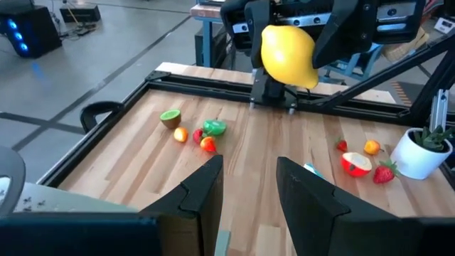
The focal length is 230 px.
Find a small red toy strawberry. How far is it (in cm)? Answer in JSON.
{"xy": [386, 171], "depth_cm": 43.5}
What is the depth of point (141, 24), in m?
4.014
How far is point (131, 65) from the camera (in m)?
2.774
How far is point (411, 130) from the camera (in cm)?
46.0
